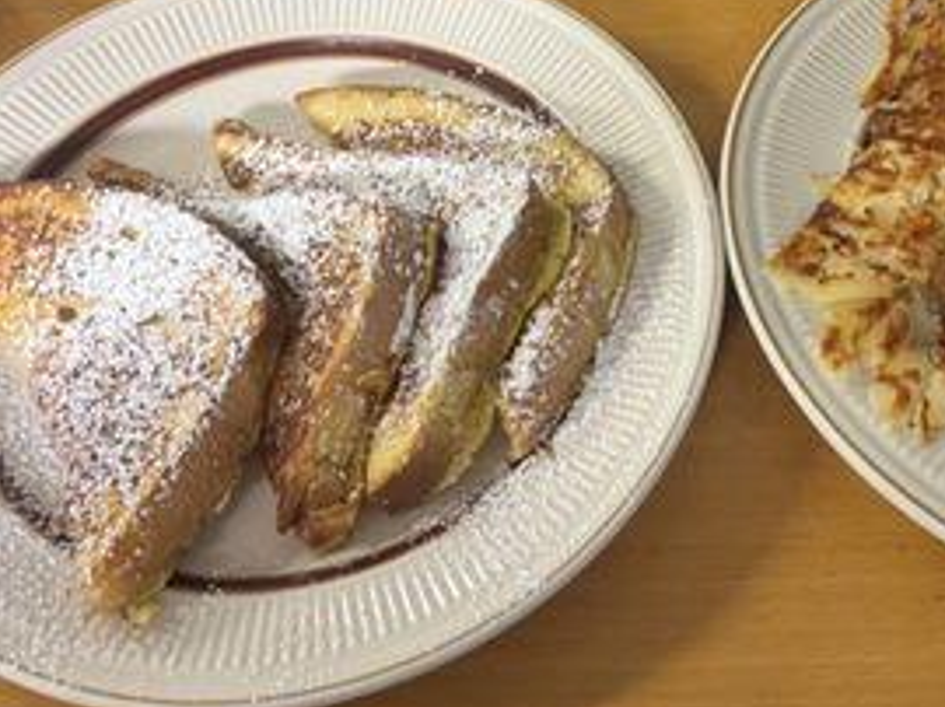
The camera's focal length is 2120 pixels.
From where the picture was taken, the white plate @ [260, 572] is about 0.60 metres away.
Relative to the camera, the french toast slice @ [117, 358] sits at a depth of 0.62 metres.
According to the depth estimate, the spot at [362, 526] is 0.61 metres from the camera.
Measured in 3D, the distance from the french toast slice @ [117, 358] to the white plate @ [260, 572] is 0.08 metres.
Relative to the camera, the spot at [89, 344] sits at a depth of 0.63 metres.
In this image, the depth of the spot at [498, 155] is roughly 0.68 metres.
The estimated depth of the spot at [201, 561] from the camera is 0.61 metres.
